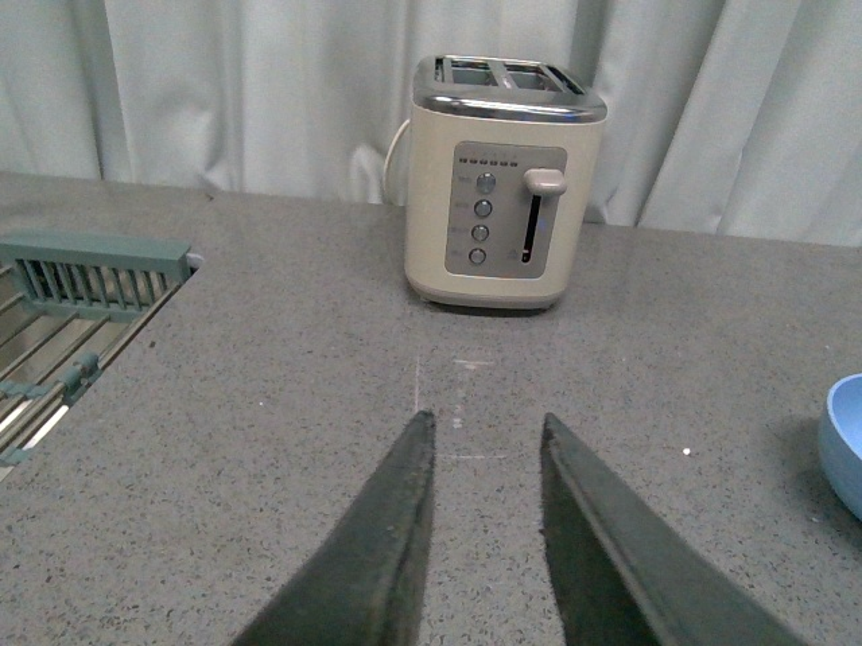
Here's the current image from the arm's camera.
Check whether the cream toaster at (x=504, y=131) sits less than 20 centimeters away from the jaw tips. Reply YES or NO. NO.
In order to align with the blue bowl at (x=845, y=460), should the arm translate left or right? right
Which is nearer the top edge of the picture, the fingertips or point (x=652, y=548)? The fingertips.
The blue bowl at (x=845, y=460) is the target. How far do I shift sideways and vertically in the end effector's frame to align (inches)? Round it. right by 9, then down by 6
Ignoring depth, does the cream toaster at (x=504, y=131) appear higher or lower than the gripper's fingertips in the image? Higher.
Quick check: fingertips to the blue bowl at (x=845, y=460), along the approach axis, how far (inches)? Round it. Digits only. 6
